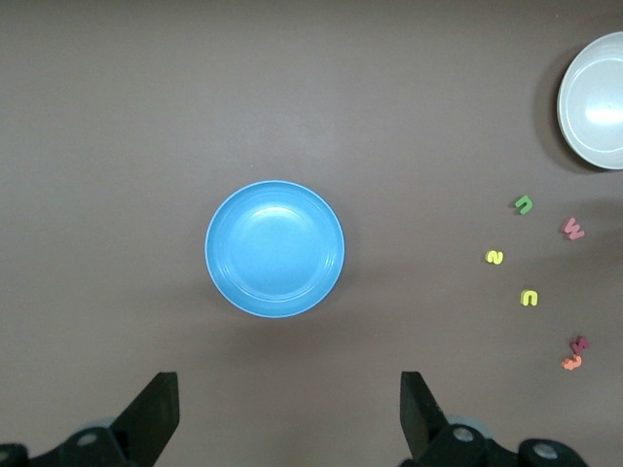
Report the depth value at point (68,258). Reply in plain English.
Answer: That's 53.9 centimetres.
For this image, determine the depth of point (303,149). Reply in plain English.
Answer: Looks like 54.9 centimetres.
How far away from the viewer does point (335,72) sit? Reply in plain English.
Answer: Point (335,72) sits about 54.1 centimetres away.
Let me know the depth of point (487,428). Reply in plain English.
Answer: Roughly 60.9 centimetres.
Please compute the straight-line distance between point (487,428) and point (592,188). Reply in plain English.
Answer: The distance is about 42.0 centimetres.
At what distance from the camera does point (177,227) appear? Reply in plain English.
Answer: The depth is 54.7 centimetres.
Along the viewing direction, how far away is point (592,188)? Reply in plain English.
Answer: Looks like 59.0 centimetres.
